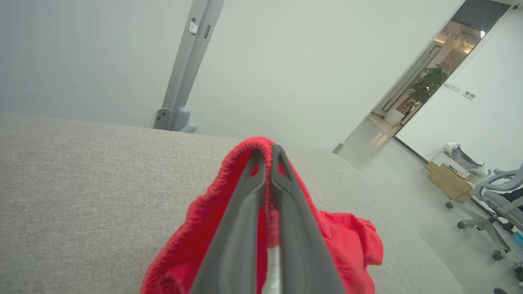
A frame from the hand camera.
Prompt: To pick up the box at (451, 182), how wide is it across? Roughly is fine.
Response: 30 cm

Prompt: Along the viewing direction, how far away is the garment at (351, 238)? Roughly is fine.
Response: 26 cm

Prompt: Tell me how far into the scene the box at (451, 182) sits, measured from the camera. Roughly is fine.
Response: 259 cm

